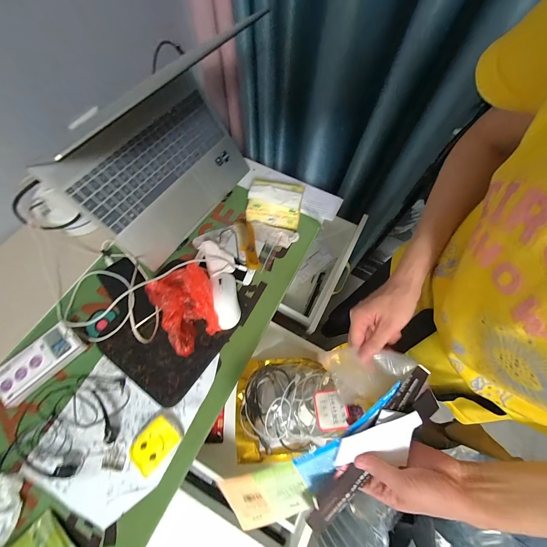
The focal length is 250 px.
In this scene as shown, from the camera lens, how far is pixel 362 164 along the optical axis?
0.651 m

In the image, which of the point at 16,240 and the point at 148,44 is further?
the point at 148,44

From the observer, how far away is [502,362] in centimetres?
23.0

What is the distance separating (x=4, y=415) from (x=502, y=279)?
2.380 ft

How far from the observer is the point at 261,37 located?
51.9cm

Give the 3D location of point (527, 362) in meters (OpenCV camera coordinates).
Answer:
(0.209, 0.073, 0.205)

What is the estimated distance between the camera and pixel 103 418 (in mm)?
430

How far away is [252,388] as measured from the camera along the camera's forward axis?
0.554 m

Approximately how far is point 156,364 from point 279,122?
2.243ft

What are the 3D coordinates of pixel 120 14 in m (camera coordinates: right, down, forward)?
(-0.330, -0.561, 0.538)

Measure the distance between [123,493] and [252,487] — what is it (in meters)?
0.260

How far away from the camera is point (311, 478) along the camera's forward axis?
279 millimetres

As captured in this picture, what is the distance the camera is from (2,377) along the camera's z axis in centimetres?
42.9

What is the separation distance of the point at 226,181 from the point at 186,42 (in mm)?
385

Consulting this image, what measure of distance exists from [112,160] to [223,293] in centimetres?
31.6

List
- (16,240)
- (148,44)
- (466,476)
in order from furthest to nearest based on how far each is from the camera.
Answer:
1. (148,44)
2. (16,240)
3. (466,476)

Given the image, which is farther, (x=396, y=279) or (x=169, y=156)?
(x=169, y=156)

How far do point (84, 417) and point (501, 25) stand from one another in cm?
88.0

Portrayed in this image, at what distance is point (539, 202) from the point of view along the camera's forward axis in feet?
0.572

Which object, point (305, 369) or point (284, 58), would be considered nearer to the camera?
point (305, 369)

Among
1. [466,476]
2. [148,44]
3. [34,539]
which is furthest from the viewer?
[148,44]

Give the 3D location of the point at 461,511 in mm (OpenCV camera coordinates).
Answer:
(190, 241, 251)

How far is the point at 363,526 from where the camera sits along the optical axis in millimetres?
386
